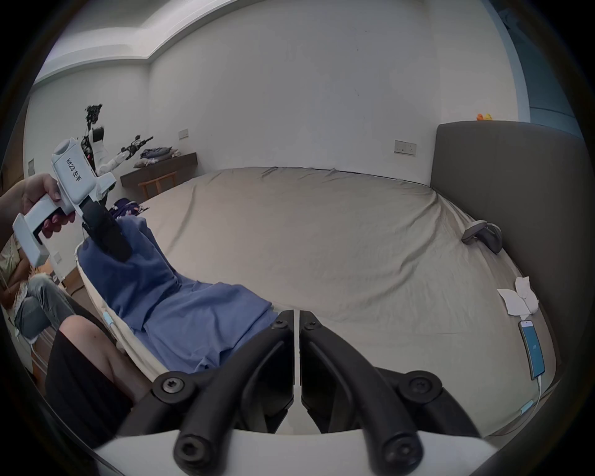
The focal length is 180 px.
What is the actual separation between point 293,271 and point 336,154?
119.2cm

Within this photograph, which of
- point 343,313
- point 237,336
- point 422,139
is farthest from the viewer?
point 422,139

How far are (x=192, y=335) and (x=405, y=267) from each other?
1.453 feet

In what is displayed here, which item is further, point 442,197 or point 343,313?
point 442,197

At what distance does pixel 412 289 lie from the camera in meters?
0.30

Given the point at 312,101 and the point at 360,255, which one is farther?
the point at 312,101

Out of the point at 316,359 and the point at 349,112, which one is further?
the point at 349,112

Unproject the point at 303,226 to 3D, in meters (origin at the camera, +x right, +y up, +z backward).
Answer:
(0.019, 0.035, -0.528)

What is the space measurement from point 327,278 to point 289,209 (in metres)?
0.37

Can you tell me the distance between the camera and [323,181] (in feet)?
3.31

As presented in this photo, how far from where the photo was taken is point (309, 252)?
1.375ft

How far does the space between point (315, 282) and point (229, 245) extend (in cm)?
25.3

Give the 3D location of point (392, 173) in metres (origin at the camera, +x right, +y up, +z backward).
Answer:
(0.743, 0.508, -1.195)

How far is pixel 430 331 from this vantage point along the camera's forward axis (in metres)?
0.21

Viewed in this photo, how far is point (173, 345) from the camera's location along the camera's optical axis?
0.19 m

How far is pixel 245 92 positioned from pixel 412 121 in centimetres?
138.4

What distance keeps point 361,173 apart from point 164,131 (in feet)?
7.63

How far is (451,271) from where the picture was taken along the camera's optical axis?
1.050 feet

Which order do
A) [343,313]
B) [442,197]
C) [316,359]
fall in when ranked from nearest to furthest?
[316,359] → [343,313] → [442,197]

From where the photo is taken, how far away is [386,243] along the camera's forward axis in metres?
0.44

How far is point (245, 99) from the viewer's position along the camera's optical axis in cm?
117.6

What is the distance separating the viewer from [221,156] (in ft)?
5.03

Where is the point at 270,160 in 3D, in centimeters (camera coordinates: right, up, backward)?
(-23.4, 68.4, -142.8)
